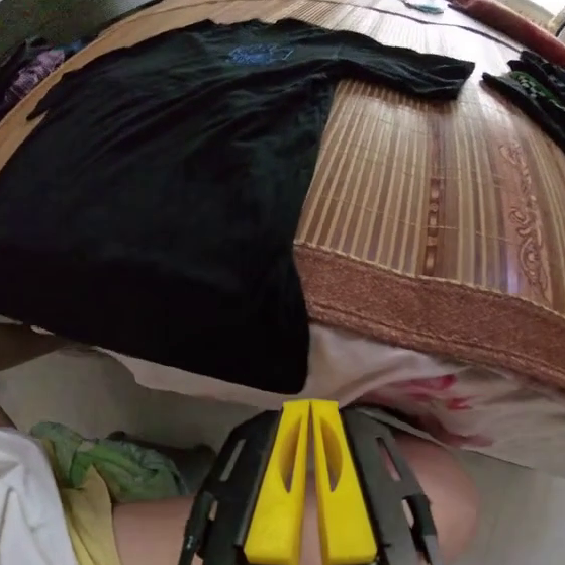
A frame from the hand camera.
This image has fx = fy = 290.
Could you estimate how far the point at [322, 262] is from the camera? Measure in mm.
243 mm
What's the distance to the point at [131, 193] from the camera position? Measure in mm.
308 mm
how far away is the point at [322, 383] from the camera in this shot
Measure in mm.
232 mm
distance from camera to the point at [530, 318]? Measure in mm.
183 mm
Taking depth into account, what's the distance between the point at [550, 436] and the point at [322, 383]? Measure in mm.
268 mm
